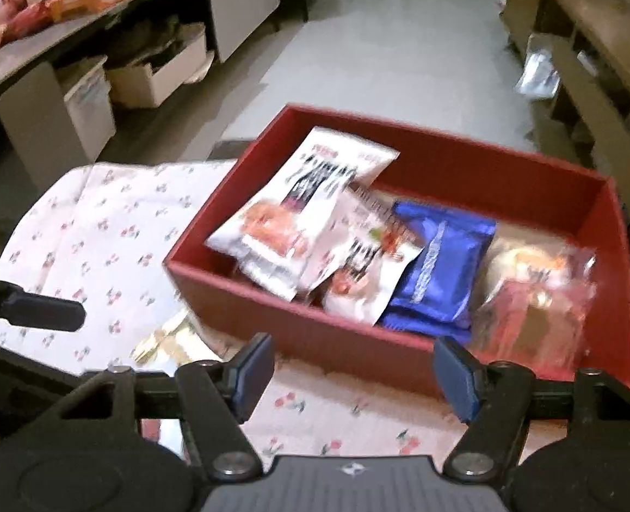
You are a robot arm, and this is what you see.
[request] How far is the red box at 295,328 located from pixel 408,244? Give it in cm. Just the number.
[reply] 9.7
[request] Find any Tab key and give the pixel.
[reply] Not visible.
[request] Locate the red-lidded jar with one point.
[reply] Not in this picture.
